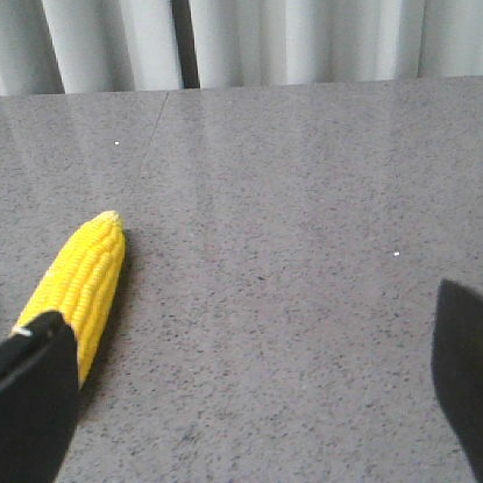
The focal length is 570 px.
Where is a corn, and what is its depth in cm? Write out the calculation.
Pixel: (77, 288)
Endpoints: (49, 268), (111, 306)
Size in the image = √((111 − 49)² + (306 − 268)²) = 73 px
Physical size ≈ 4.9 cm
Distance = focal length × physical size / size in the image = 570 × 4.9 / 73 = 38.3 cm
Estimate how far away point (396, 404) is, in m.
0.334
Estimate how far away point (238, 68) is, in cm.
74.8
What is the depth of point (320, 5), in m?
0.685
